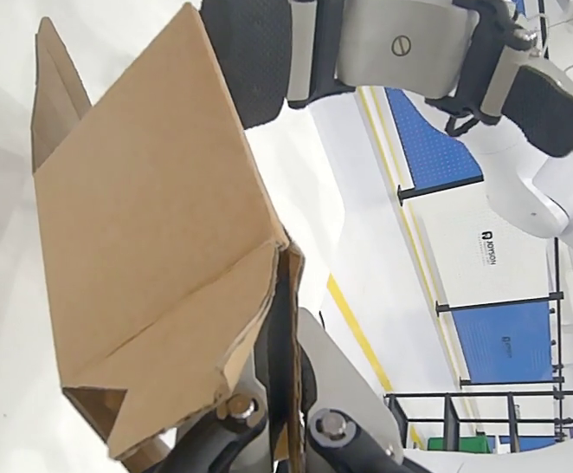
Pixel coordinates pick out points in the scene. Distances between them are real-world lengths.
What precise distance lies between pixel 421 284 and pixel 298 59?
12.332 feet

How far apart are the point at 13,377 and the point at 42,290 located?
5.3 cm

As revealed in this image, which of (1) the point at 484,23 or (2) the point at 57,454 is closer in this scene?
(1) the point at 484,23

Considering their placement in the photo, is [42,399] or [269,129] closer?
[42,399]

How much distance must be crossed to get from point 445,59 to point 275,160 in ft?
1.210

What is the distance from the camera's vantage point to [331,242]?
0.691 meters

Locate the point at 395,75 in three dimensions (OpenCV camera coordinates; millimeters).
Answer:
(52, -75, 210)

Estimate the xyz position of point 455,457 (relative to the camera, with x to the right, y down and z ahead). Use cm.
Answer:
(22.6, 29.0, 50.2)

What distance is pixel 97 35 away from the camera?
32.8cm

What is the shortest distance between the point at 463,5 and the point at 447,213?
11.836 feet

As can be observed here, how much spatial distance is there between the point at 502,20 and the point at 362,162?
2.863m

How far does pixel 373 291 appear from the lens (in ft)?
8.735

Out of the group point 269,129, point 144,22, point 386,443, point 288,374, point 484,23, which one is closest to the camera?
point 386,443

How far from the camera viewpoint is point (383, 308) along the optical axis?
2773mm

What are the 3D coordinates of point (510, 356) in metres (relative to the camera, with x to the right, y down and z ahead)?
(2.097, 1.097, 3.687)

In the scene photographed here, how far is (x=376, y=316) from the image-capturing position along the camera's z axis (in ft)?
8.613

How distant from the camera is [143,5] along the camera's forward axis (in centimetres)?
38.0

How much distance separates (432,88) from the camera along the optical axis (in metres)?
0.208

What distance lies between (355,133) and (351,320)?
1.330 meters

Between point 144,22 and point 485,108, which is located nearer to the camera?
point 485,108

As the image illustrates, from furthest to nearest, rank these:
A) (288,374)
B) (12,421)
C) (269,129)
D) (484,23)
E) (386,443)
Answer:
(269,129), (12,421), (484,23), (288,374), (386,443)

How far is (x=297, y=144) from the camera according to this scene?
2.052ft

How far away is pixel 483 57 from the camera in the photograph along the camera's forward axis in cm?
18.7
